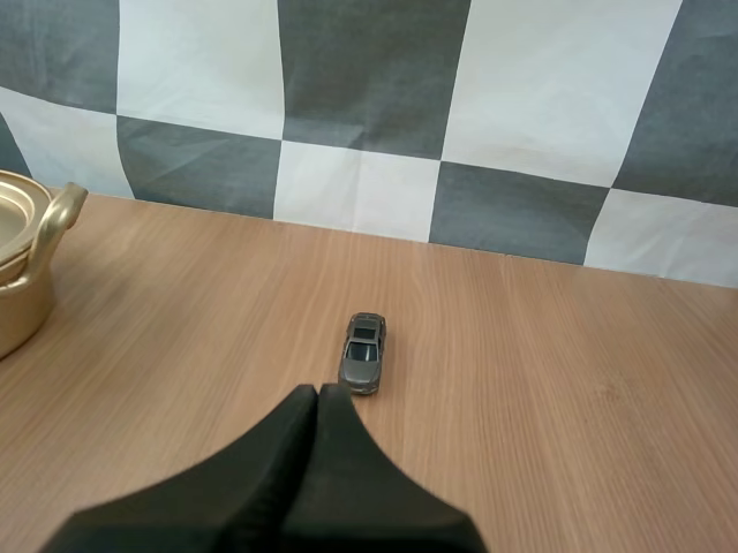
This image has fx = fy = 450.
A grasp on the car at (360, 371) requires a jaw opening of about 26 millimetres.
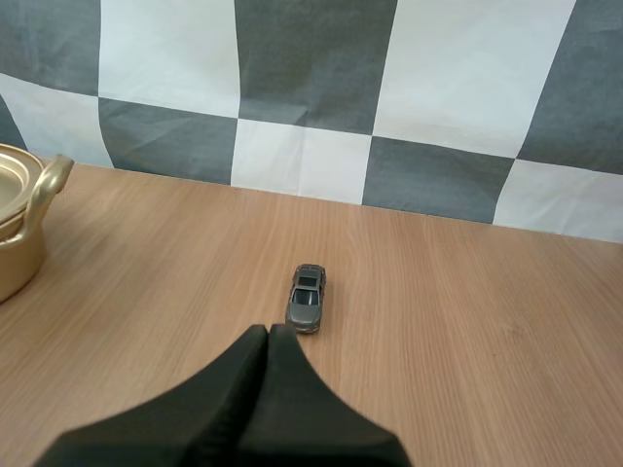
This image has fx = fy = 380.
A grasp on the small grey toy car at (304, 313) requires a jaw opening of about 26 millimetres.
